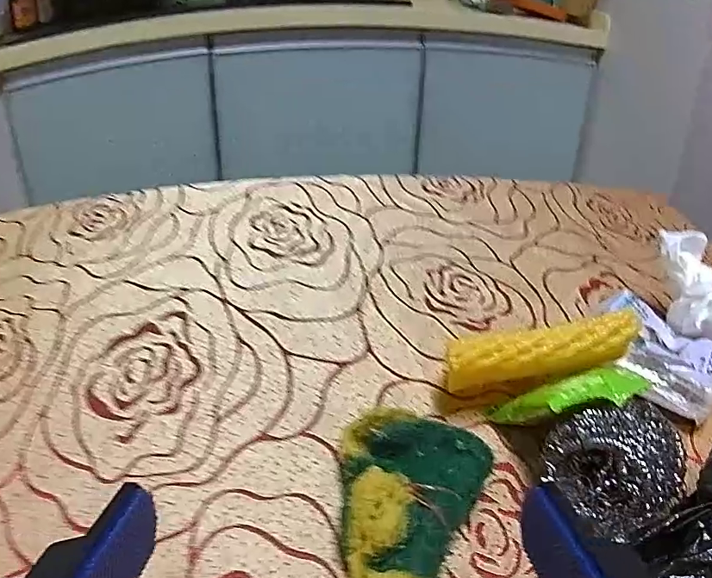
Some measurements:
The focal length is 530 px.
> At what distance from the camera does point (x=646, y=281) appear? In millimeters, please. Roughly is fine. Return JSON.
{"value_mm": 314}
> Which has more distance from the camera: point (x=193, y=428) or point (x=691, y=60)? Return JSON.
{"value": "point (x=691, y=60)"}
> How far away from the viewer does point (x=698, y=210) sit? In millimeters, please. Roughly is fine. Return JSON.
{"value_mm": 867}
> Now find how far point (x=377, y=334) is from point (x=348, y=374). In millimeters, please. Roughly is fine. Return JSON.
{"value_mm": 30}
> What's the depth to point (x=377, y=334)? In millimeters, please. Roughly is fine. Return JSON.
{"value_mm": 254}
